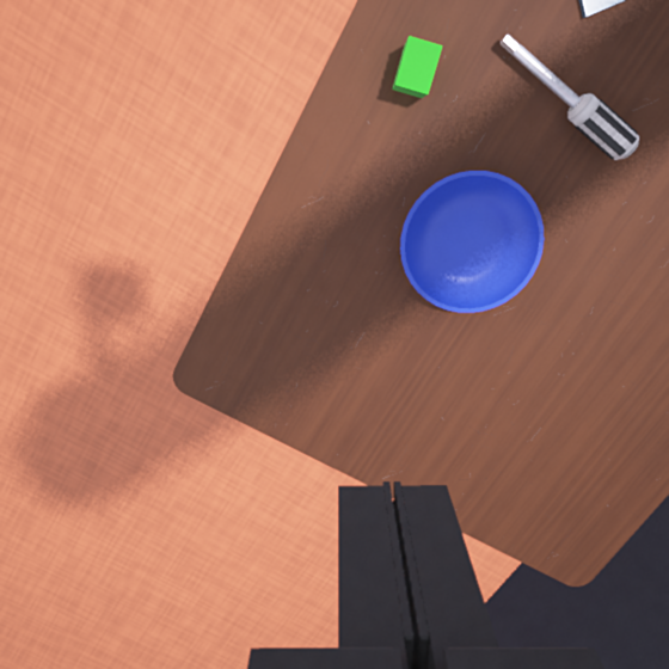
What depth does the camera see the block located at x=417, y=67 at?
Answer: 0.334 metres
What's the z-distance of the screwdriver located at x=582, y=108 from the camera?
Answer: 0.348 metres
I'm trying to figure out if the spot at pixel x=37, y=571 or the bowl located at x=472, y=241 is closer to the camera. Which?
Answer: the bowl located at x=472, y=241
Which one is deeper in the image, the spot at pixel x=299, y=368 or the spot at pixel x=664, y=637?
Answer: the spot at pixel x=664, y=637
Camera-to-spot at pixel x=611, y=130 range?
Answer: 0.351 metres
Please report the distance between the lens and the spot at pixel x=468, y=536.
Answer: 0.476 metres
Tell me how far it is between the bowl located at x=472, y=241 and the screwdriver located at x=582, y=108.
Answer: 0.105 metres
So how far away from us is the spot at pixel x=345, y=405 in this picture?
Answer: 0.438 metres
